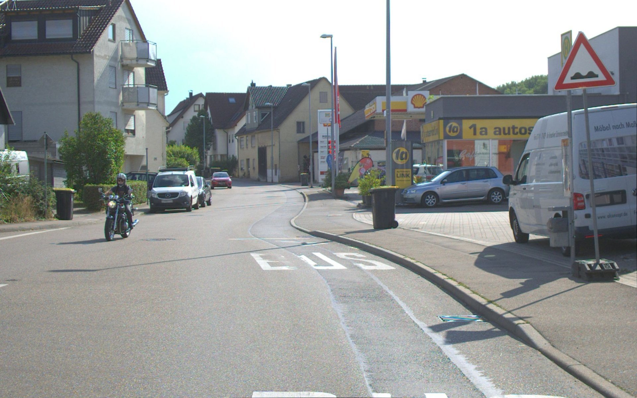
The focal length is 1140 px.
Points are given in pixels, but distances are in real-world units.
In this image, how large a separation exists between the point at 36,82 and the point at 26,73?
1.09 meters

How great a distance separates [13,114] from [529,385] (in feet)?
168

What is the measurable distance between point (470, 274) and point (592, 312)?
4647 millimetres

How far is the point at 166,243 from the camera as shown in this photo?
25213 millimetres

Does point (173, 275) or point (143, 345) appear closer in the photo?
point (143, 345)

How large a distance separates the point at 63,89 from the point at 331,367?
6057 cm

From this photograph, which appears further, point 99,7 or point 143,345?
point 99,7

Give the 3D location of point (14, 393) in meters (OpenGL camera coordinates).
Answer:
(-2.13, -1.39, -8.02)

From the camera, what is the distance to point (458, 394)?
8.19 meters

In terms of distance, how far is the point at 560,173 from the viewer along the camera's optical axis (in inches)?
777

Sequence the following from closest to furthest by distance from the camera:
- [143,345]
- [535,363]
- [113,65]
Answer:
[535,363], [143,345], [113,65]

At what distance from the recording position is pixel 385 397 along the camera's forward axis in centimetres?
800

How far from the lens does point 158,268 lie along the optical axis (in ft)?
61.1

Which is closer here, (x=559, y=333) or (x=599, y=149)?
(x=559, y=333)

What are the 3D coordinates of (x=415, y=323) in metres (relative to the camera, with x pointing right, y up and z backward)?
(1.05, -1.36, -12.08)

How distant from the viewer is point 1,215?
1341 inches

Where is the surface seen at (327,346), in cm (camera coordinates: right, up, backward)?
(10, -137, -1034)

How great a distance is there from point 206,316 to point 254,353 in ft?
8.59

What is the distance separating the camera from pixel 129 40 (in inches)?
2782

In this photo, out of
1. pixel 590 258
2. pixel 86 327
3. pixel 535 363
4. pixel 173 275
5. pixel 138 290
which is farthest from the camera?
pixel 590 258

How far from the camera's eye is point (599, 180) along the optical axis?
1837 centimetres

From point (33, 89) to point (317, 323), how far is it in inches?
2313

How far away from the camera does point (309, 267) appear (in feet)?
62.4
